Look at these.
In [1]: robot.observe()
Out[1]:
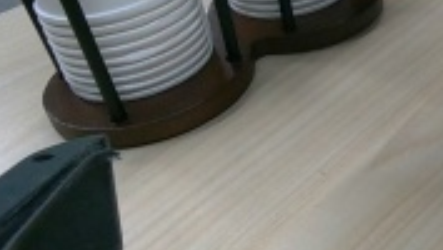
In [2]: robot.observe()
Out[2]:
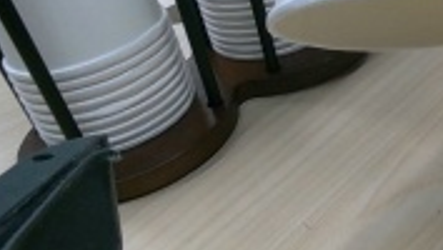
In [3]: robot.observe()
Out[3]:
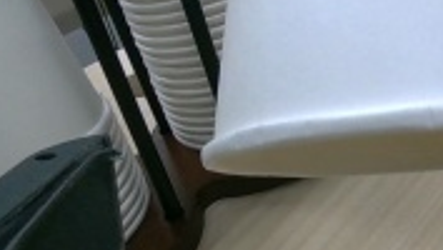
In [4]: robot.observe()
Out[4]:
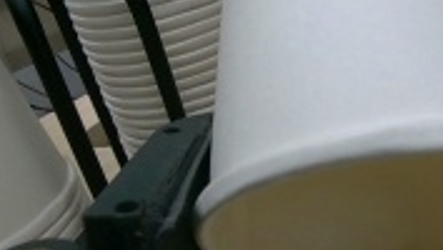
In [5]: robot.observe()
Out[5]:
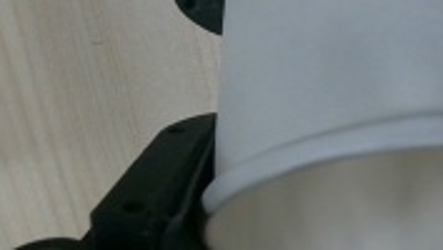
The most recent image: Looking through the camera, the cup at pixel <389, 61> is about 5.3 centimetres away.
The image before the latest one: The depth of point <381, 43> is 5.6 centimetres.
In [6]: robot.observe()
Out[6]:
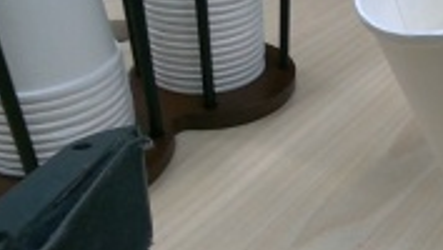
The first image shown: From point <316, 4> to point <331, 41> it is 2.6 centimetres.
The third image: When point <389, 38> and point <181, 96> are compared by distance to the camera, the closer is point <389, 38>.
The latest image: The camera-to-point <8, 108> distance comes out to 23.6 centimetres.
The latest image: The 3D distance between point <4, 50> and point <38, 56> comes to 1.3 centimetres.
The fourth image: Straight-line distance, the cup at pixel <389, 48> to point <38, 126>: 17.4 centimetres.
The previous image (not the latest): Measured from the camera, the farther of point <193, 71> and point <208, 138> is point <193, 71>.
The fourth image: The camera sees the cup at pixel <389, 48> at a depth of 5.6 centimetres.
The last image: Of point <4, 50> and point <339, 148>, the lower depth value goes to point <4, 50>.
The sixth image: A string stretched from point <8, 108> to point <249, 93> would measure 13.8 centimetres.
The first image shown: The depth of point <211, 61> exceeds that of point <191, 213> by 6.9 centimetres.
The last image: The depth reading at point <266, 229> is 25.0 centimetres.
